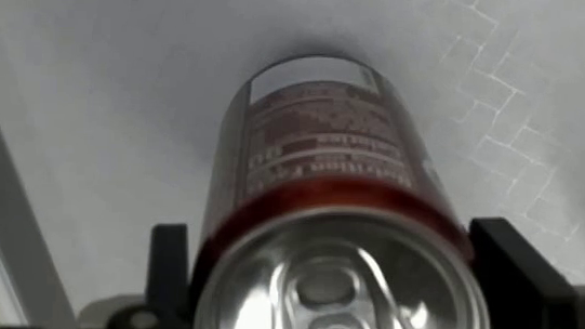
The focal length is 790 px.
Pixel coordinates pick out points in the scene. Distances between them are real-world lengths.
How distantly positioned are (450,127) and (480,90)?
0.014 m

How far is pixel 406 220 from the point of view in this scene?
14.5 cm

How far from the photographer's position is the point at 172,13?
0.239 metres

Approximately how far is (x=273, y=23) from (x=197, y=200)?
62mm

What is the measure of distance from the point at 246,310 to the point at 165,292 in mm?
18

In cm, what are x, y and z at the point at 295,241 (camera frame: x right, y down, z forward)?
(0.0, 1.4, 14.5)

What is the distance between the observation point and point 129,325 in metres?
0.116

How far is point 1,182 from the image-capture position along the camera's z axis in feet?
0.818

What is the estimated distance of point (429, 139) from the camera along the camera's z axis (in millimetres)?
252

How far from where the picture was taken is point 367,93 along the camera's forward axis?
197mm

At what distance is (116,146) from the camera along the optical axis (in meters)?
0.251

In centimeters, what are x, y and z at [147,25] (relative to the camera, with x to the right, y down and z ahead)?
(-4.5, -4.3, 24.0)

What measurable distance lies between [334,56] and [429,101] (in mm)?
32

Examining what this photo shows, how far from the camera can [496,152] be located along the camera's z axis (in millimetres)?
254

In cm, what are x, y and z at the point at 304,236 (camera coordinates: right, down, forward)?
(0.2, 1.3, 14.5)

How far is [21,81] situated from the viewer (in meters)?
0.244
